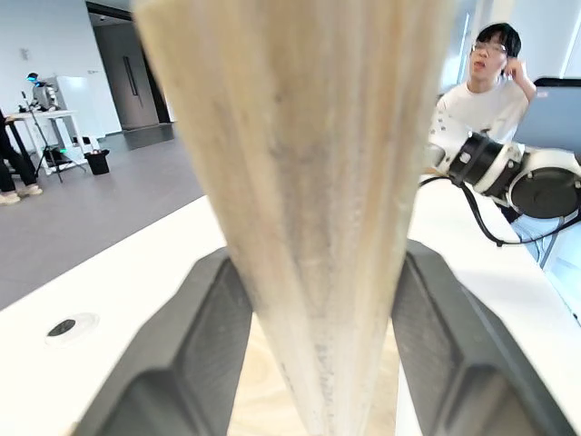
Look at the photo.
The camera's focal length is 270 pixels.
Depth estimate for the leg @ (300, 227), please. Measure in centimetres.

Around 5.8 centimeters.

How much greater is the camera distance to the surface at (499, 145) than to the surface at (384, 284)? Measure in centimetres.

Around 23.9 centimeters.

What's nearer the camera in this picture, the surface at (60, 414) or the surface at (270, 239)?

The surface at (270, 239).

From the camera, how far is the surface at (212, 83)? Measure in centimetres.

Around 4.5 centimeters.

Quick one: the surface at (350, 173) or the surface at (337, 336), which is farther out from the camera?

The surface at (337, 336).

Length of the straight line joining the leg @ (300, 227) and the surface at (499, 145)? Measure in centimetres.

Around 34.8 centimeters.

